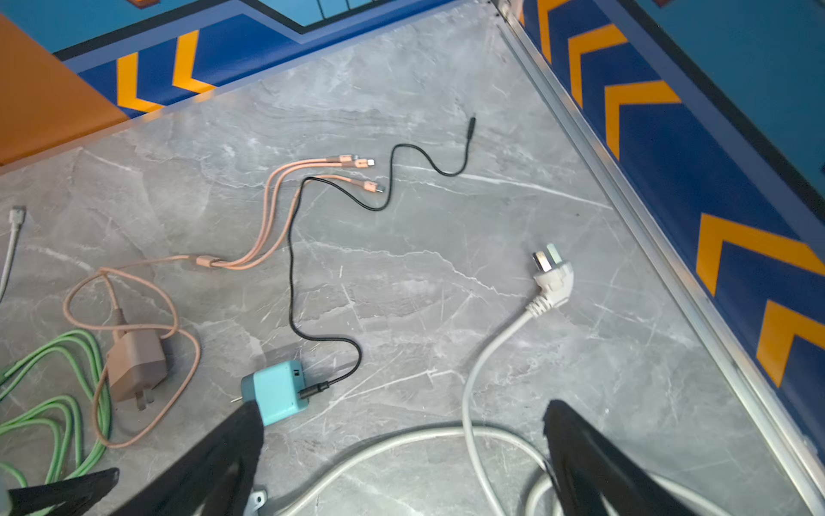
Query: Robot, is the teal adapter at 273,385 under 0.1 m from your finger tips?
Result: No.
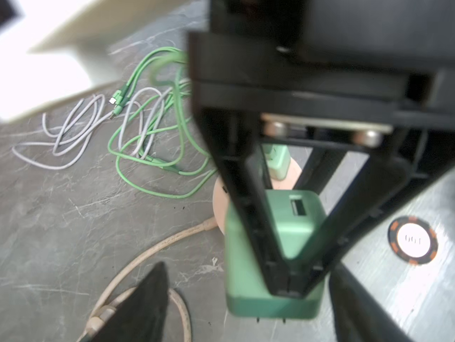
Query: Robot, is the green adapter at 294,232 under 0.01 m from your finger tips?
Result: No.
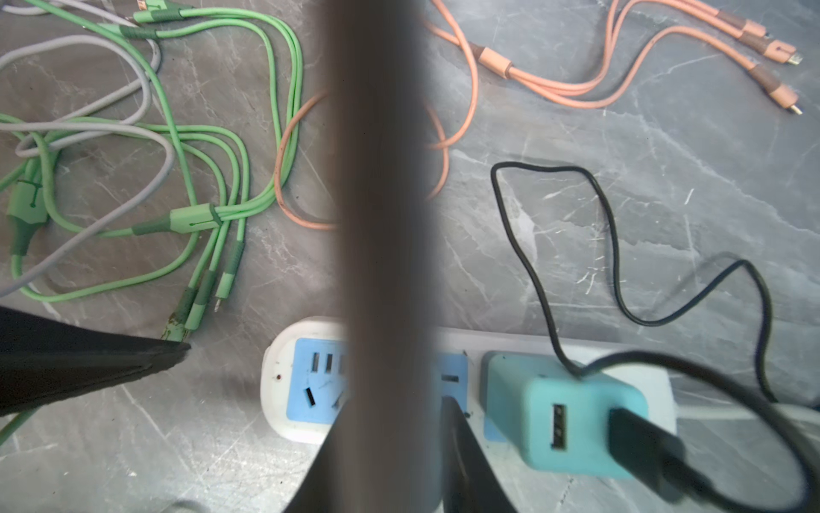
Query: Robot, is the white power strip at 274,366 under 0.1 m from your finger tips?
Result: Yes.
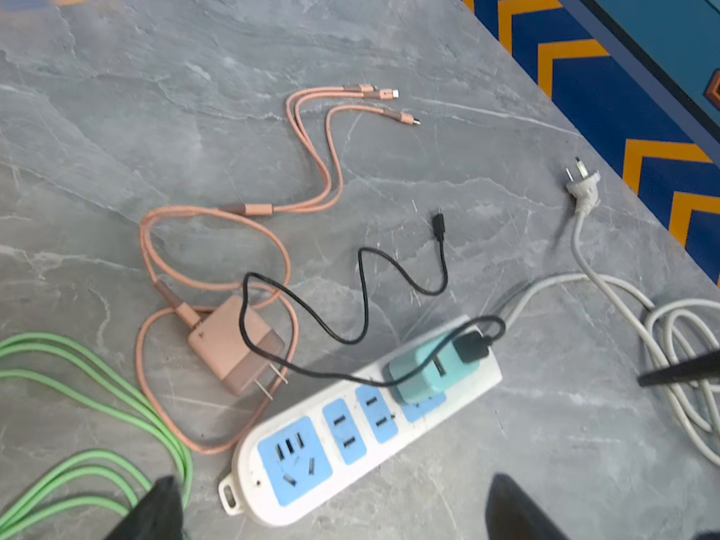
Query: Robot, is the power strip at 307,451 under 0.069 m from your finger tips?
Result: No.
